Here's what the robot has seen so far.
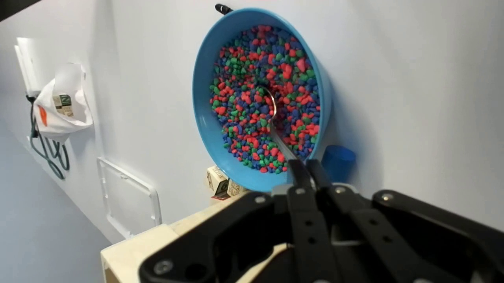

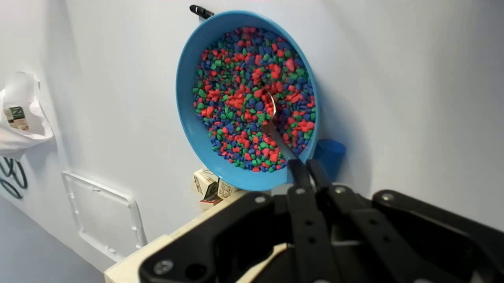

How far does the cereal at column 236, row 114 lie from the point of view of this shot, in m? Somewhere near 0.329 m.
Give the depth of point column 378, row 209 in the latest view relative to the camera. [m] About 0.117 m from the camera.
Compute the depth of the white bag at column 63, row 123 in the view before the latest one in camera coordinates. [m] About 0.867 m from the camera.
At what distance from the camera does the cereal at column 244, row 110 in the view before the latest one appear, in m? 0.328 m, roughly.
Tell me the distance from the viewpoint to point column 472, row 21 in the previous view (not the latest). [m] Around 0.201 m.
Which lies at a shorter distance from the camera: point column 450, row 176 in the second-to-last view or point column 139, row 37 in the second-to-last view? Should be point column 450, row 176 in the second-to-last view.
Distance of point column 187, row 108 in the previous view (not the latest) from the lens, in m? Roughly 0.479 m.
